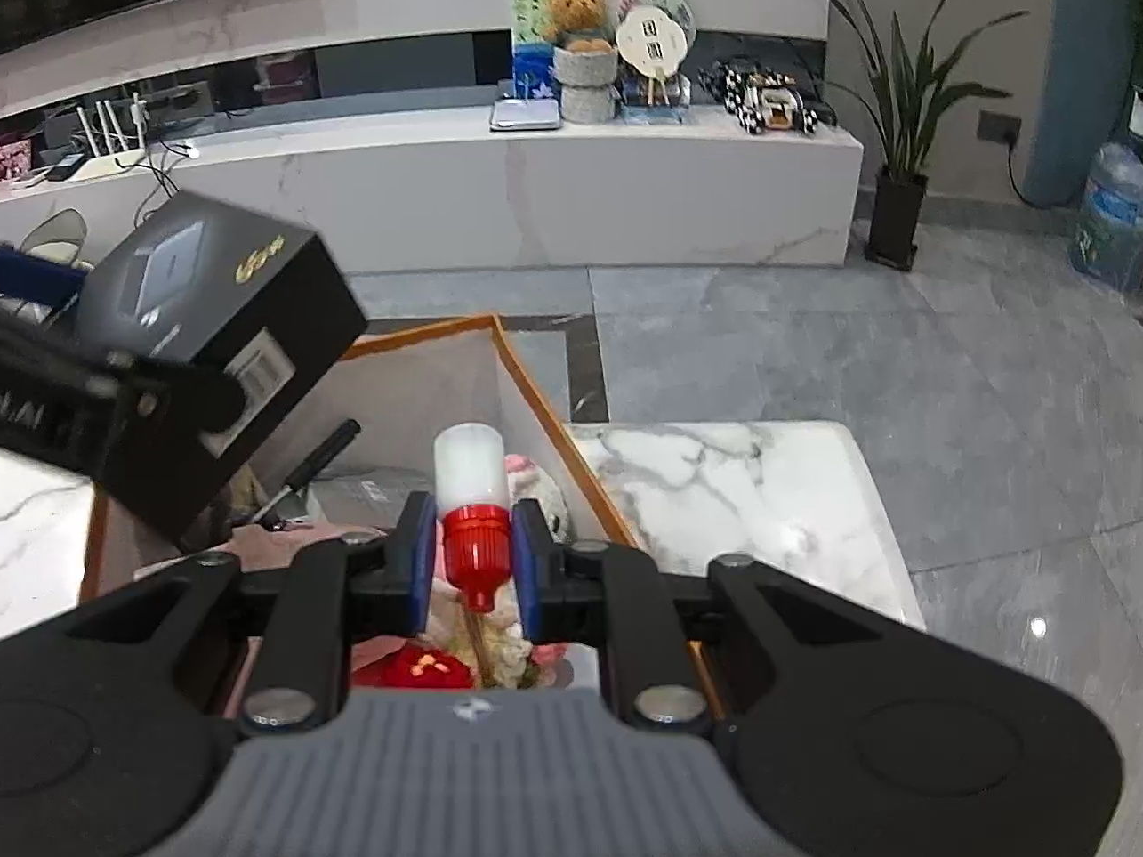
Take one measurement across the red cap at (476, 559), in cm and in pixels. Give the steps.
Actual span ≈ 2.3 cm
Endpoints: (475, 504), (478, 613)
Span in the image = √((478 − 475)² + (613 − 504)²) = 109 px
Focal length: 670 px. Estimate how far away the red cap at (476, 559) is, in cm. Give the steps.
Depth = focal length × actual span / span in the image = 670 × 2.3 / 109 = 14.1 cm
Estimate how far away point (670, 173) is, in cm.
134.4
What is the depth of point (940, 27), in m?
1.27
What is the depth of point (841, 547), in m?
0.35
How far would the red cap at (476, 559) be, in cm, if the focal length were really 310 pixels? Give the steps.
Depth = focal length × actual span / span in the image = 310 × 2.3 / 109 = 6.5 cm
